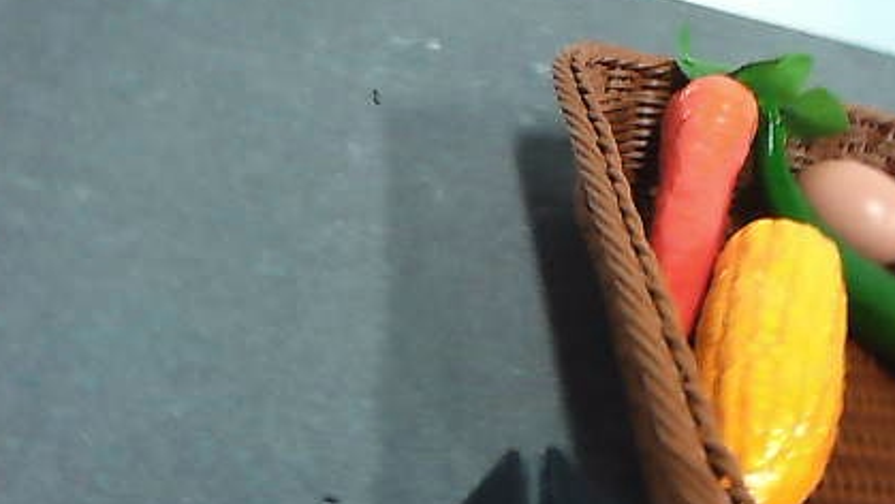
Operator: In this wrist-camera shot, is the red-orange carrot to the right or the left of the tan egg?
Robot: Left
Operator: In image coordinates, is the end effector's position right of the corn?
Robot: Nope
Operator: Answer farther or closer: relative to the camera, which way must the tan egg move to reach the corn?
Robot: Closer
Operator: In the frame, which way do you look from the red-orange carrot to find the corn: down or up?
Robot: Down
